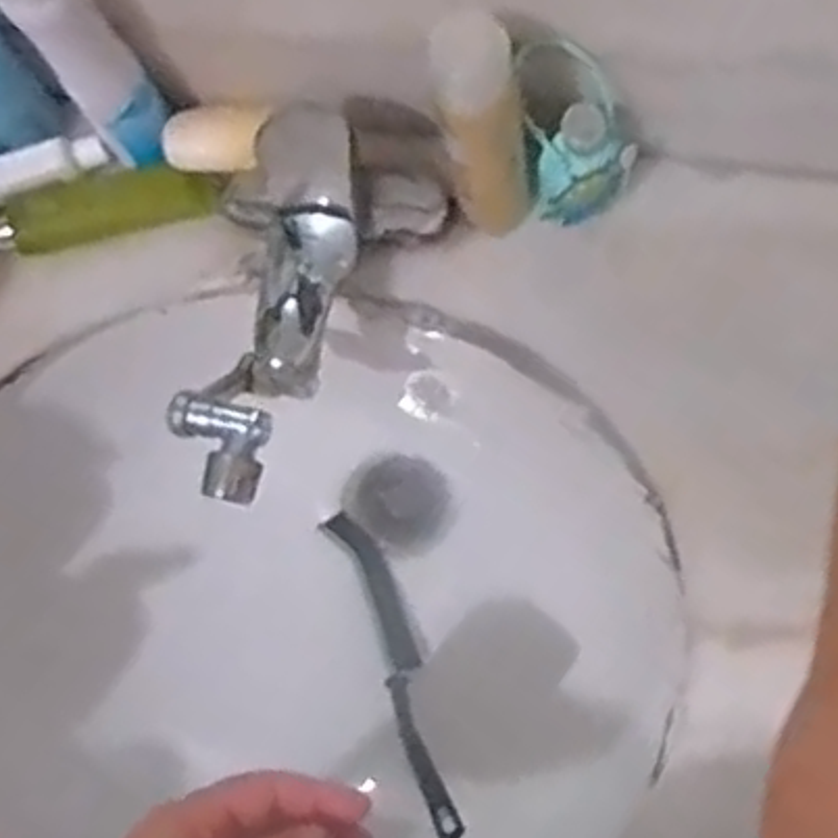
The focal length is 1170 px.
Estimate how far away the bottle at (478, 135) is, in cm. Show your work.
Edge pixels: (462, 8), (504, 234)
True size ≈ 10.9 cm
Apparent size = √((504 − 462)² + (234 − 8)²) = 230 px
Depth = focal length × true size ÷ apparent size = 1170 × 10.9 ÷ 230 = 55.4 cm
